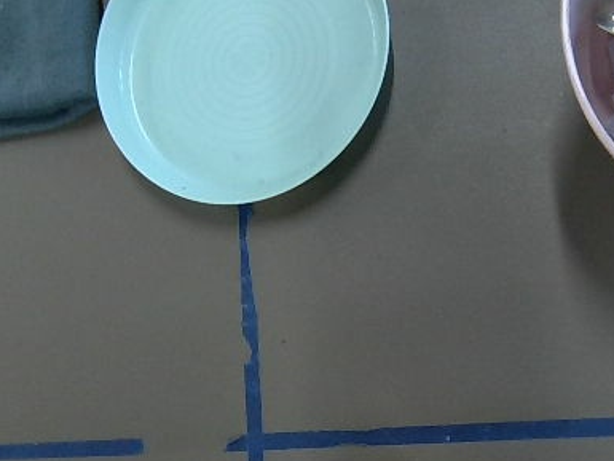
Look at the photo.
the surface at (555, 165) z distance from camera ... 398 millimetres.
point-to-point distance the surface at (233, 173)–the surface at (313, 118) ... 58 millimetres.
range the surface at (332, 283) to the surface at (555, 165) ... 143 millimetres.
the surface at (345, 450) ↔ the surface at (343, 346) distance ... 59 millimetres.
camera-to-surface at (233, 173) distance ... 455 millimetres.
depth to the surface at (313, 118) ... 446 millimetres.
